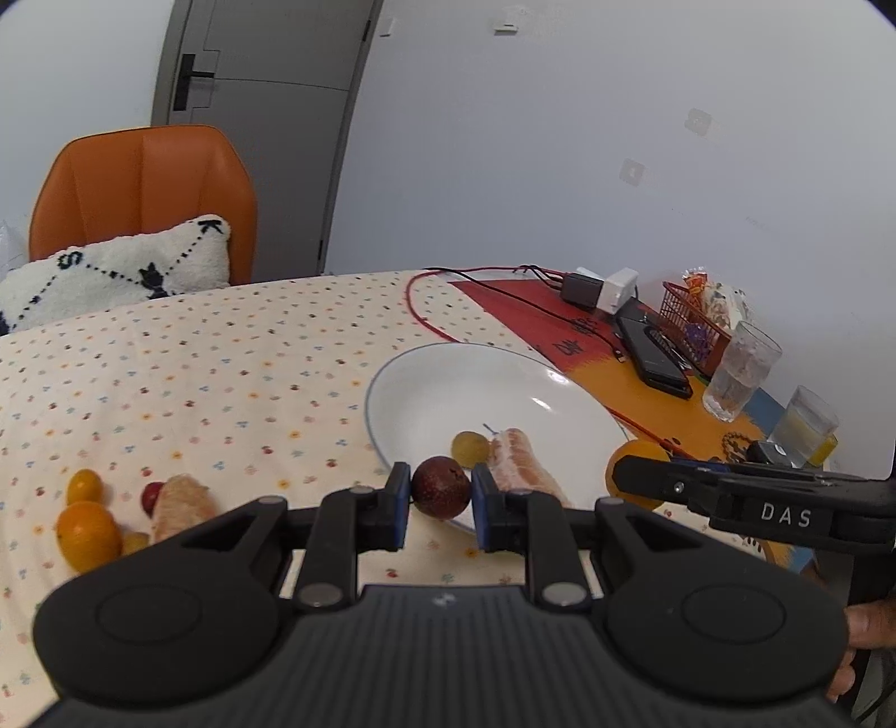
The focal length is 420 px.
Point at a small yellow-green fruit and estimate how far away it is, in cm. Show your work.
Location: (469, 446)
Endpoints: (450, 450), (489, 450)
Span in the image = 489 - 450 = 39 px
Actual span ≈ 2.7 cm
Depth = focal length · actual span / span in the image = 420 · 2.7 / 39 = 29.1 cm
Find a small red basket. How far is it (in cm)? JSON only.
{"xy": [692, 325], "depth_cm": 62.0}
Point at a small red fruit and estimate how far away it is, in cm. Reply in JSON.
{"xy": [150, 496], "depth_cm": 18.1}
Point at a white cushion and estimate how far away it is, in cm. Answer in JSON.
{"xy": [118, 269], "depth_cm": 52.2}
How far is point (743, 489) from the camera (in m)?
0.117
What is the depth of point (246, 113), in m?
1.293
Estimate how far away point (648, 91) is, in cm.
68.0
